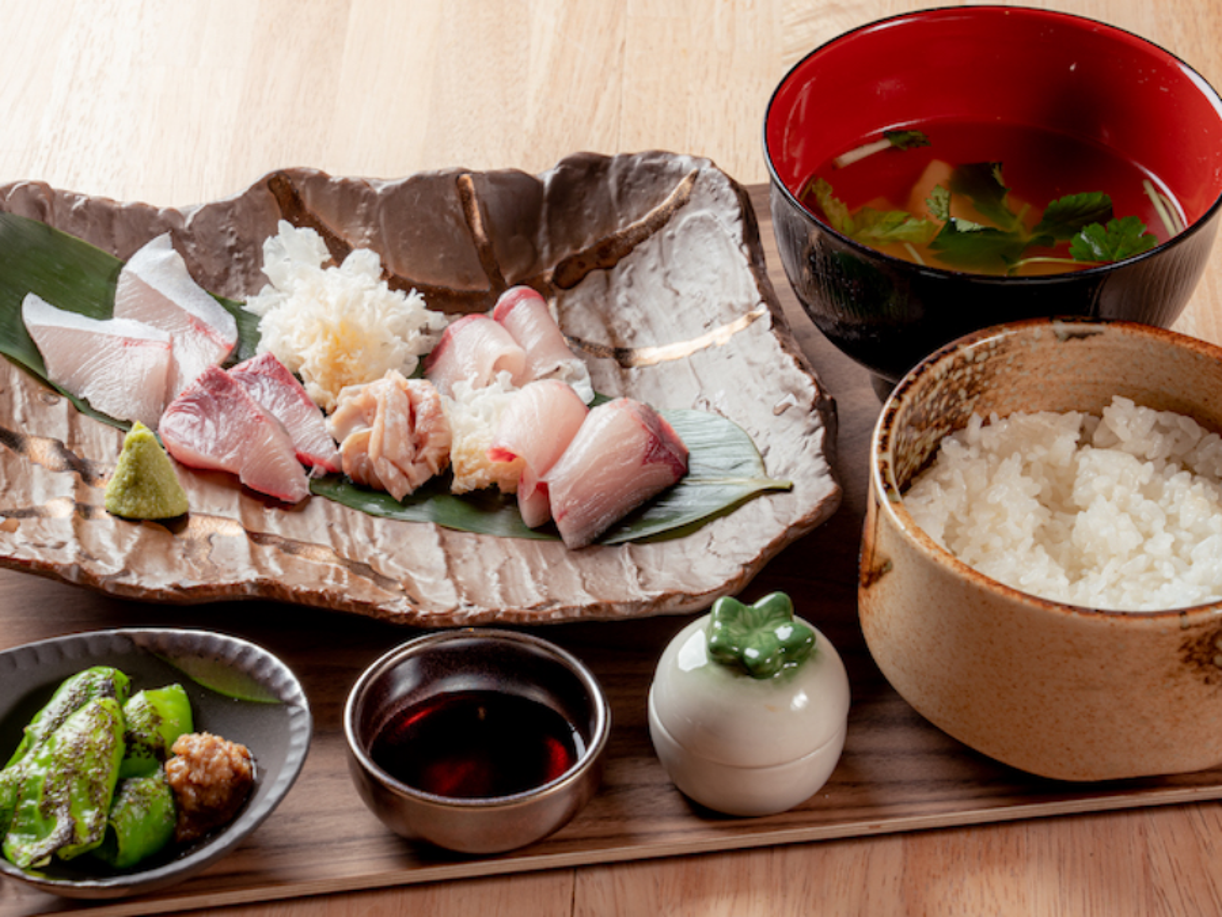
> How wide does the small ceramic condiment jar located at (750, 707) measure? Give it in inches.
approx. 2.4 in
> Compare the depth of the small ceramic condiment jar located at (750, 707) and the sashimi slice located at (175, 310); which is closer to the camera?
the small ceramic condiment jar
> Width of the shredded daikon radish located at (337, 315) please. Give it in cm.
approx. 6.9 cm
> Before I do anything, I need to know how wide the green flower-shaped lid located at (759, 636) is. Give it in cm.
approx. 3.0 cm
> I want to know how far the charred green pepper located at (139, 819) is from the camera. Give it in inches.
approx. 20.4 in
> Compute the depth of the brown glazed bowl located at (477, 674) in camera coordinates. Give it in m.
approx. 0.564 m
